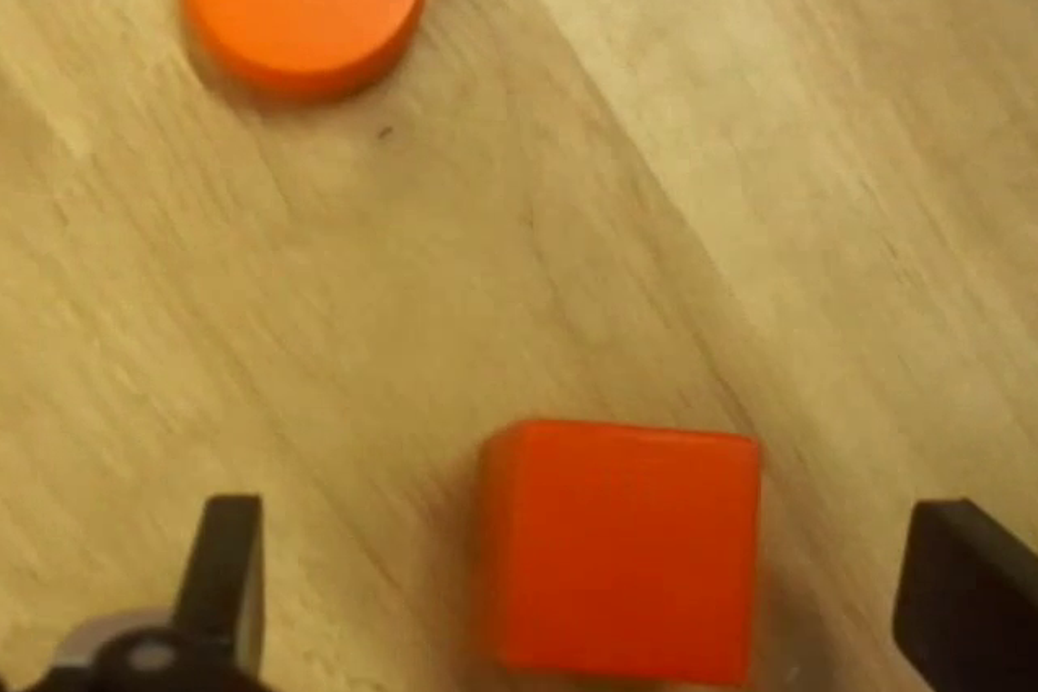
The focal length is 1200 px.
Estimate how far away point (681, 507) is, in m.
0.153
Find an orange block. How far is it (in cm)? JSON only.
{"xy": [615, 502], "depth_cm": 15.3}
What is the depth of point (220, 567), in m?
0.134
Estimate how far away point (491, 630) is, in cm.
15.9
